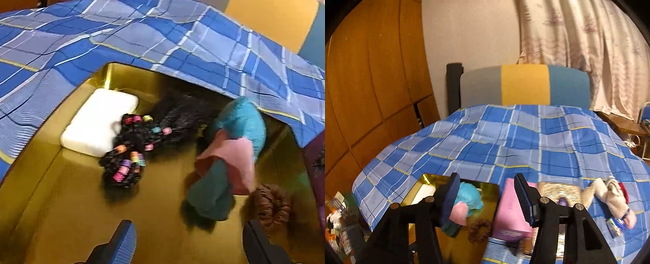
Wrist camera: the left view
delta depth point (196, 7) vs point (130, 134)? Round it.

About 18 inches.

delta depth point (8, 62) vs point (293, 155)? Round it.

About 3 inches.

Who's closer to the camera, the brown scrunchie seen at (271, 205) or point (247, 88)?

the brown scrunchie seen at (271, 205)

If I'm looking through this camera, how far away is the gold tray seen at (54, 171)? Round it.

I'd say 8 inches.

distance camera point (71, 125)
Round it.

Approximately 9 inches.

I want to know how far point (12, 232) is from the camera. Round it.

Approximately 6 inches.

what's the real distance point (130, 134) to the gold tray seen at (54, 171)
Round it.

About 3 inches.

